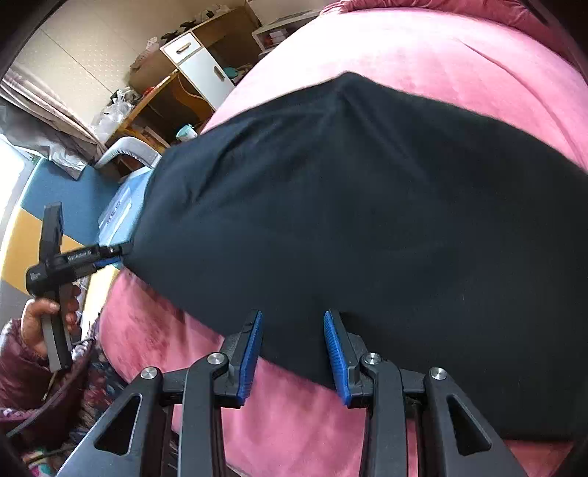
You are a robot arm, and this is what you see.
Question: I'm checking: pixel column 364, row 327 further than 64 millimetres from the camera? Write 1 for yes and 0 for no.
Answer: 1

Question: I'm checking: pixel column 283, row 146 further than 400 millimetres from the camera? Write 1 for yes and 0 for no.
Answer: 0

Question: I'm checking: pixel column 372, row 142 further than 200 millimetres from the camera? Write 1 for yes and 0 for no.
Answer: 0

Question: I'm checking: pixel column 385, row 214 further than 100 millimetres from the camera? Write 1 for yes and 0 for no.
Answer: 1

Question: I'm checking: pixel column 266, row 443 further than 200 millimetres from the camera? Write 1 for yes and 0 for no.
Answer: 0

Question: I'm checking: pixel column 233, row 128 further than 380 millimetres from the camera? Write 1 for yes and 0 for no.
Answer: 0

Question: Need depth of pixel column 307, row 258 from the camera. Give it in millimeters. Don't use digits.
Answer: one hundred forty-six millimetres

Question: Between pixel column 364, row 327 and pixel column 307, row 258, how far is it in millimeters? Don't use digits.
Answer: fifty-seven millimetres

